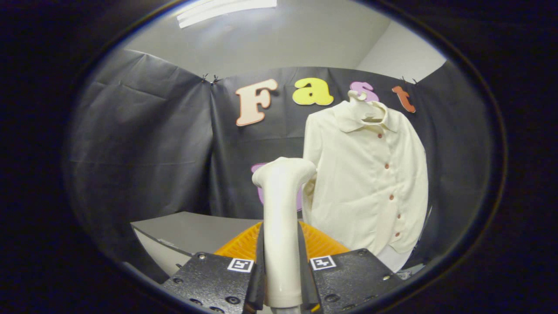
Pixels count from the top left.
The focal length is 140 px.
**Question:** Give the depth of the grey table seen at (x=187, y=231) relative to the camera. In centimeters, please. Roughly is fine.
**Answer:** 29 centimeters

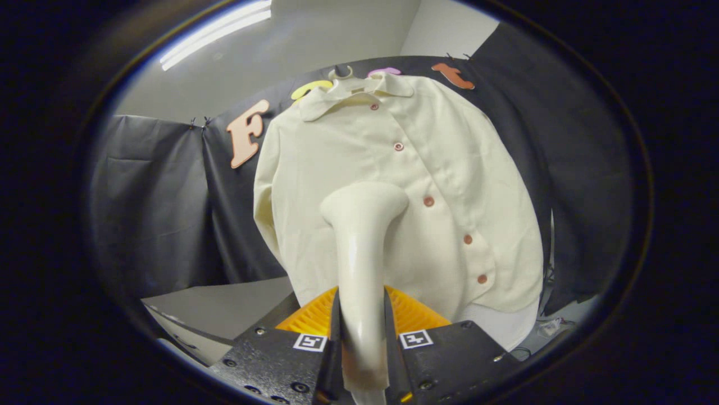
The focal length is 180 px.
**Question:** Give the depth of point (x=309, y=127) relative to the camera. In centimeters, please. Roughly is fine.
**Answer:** 27 centimeters

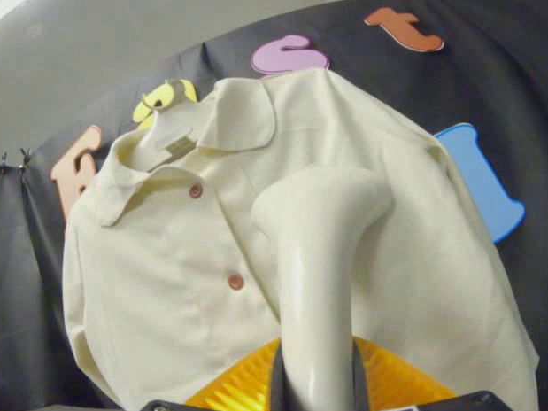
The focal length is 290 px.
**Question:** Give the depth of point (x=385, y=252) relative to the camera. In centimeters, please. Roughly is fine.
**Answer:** 21 centimeters

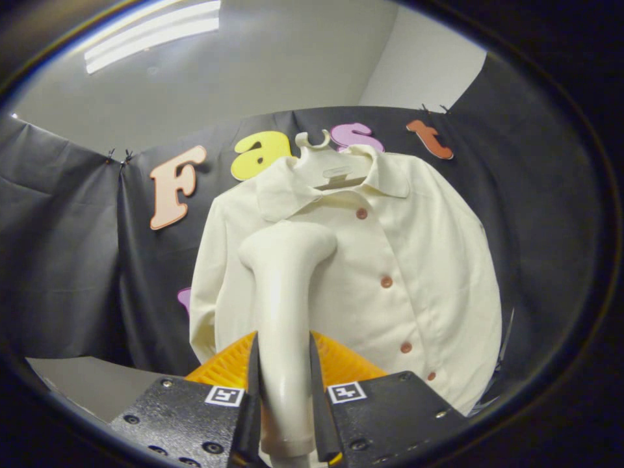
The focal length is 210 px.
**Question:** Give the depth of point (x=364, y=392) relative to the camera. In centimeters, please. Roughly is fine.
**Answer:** 6 centimeters

